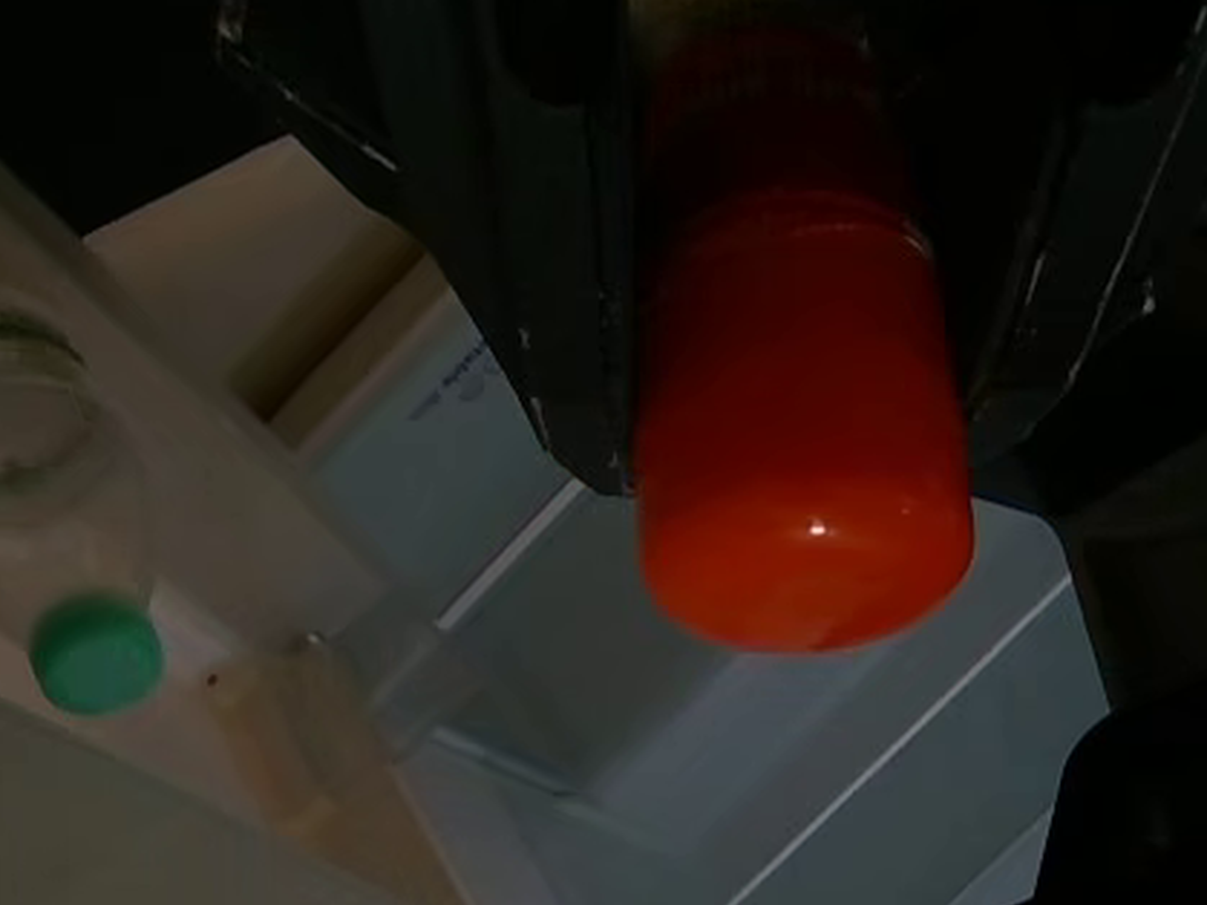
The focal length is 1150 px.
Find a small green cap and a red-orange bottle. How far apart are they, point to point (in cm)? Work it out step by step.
Small green cap: pixel (96, 655), depth ~ 26.9 cm
Red-orange bottle: pixel (799, 430), depth ~ 7.6 cm
Difference across the image ~ 14.5 cm
Depth difference = 26.9 - 7.6 = 19.3 cm
Total distance = sqrt(difference across the image**2 + depth difference**2) = sqrt(14.5**2 + 19.3**2) = 24.1 cm
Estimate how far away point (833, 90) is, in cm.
8.4
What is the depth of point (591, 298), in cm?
7.1
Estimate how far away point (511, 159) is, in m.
0.07
